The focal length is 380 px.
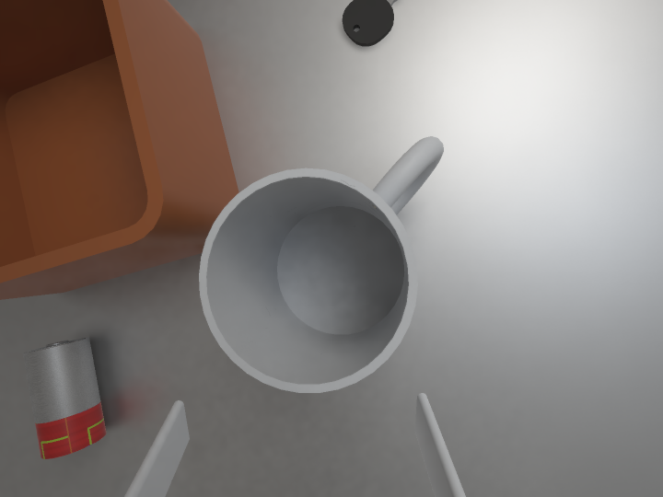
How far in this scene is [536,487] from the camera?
0.654 feet

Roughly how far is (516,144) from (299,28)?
14.1 cm

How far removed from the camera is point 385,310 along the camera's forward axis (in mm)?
210

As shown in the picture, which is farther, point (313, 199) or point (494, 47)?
point (494, 47)

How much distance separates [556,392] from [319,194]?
6.31 inches

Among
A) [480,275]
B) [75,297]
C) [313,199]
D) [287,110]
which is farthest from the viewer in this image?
[75,297]

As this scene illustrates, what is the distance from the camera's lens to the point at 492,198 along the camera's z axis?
0.673 feet

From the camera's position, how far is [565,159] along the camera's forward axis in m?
0.199

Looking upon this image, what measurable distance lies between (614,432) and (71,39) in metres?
0.368

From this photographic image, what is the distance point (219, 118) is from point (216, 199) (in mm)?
64

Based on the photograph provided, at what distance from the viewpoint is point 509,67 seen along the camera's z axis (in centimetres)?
20.4

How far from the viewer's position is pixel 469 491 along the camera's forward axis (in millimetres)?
205

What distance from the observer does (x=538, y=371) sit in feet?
0.656

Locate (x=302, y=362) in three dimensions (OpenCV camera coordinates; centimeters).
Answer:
(-1.2, 4.7, 15.8)

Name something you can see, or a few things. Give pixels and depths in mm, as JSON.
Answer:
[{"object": "bin", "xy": [93, 146], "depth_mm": 245}, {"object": "key", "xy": [368, 20], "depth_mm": 215}, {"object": "battery", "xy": [64, 397], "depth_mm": 216}, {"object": "mug", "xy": [314, 273], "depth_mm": 217}]

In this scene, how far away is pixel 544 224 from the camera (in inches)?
7.89

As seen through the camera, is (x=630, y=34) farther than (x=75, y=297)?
No

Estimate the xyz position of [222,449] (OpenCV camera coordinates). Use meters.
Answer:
(-0.066, 0.122, 0.230)
